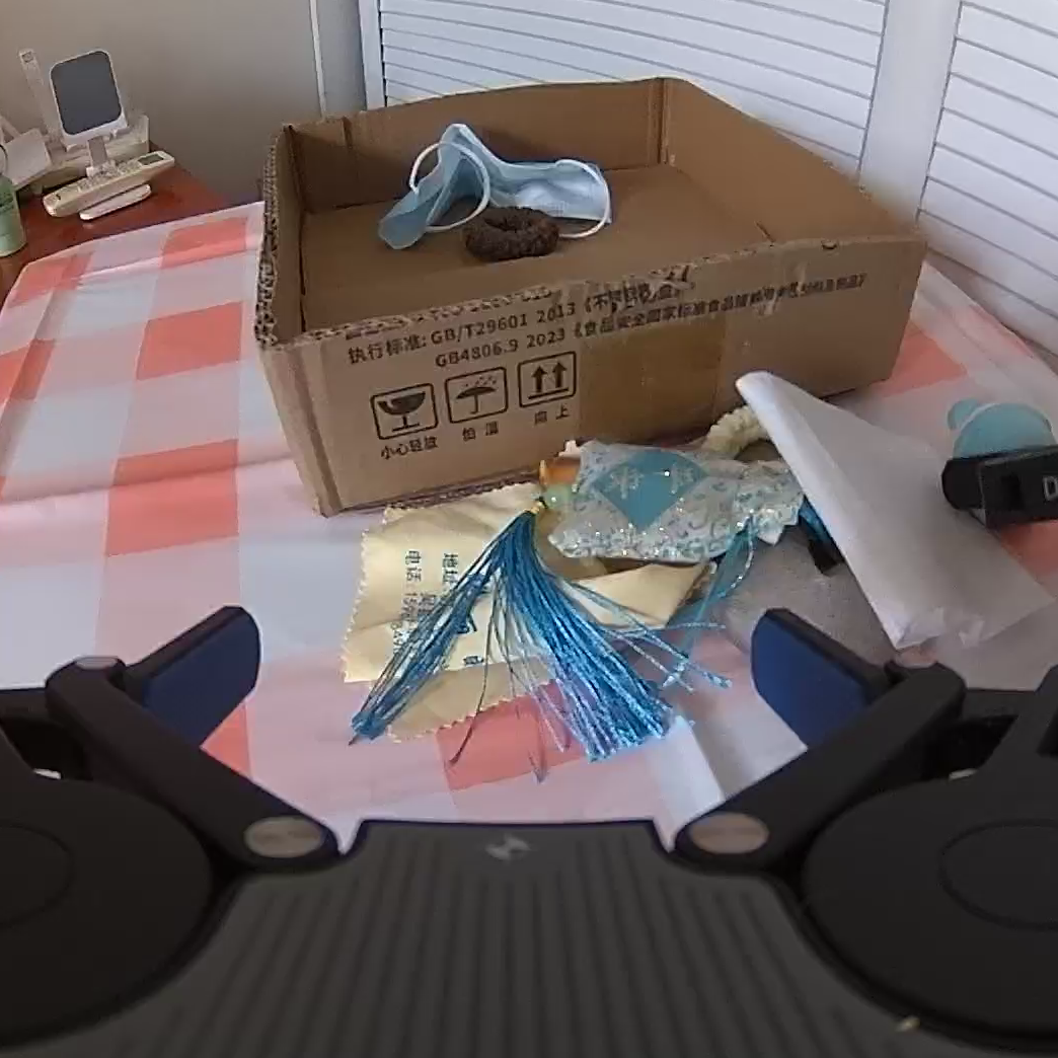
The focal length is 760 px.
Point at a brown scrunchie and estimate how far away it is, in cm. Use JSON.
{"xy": [506, 232], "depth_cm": 36.9}
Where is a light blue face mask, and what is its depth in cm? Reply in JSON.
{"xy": [466, 177], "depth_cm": 40.5}
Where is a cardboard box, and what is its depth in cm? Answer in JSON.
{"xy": [422, 370], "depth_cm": 23.3}
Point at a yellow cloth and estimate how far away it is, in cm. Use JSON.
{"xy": [416, 552], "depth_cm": 24.5}
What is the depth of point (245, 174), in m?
0.992
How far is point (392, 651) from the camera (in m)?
0.221
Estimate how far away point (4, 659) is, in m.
0.216
